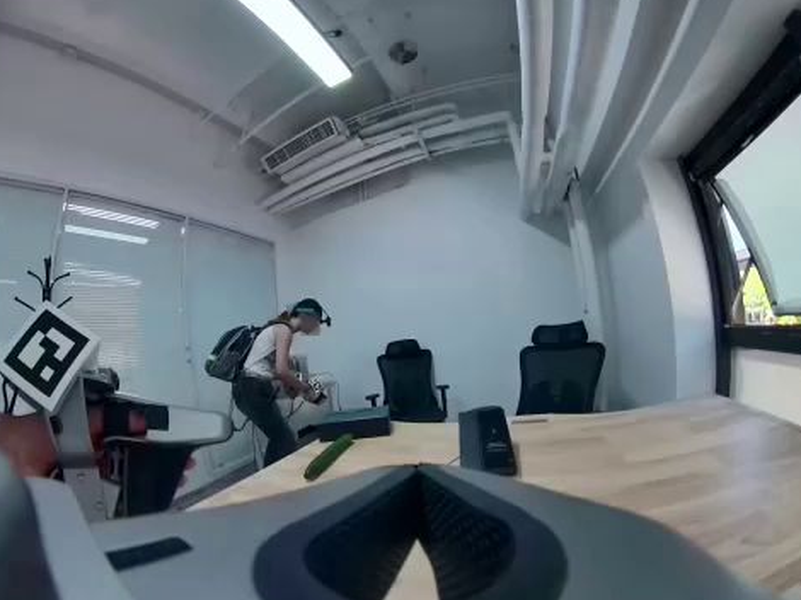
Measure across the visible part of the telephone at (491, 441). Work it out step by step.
Real span ≈ 11.5 cm
Endpoints: (459, 441), (512, 441)
Span in the image = 512 - 459 = 53 px
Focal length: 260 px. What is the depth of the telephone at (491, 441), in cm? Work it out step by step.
Depth = focal length * real span / span in the image = 260 * 11.5 / 53 = 56.4 cm
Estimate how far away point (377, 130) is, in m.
1.843
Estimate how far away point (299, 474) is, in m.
0.544
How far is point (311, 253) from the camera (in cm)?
261.4
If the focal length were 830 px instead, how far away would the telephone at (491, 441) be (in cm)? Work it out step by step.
Depth = focal length * real span / span in the image = 830 * 11.5 / 53 = 180.1 cm
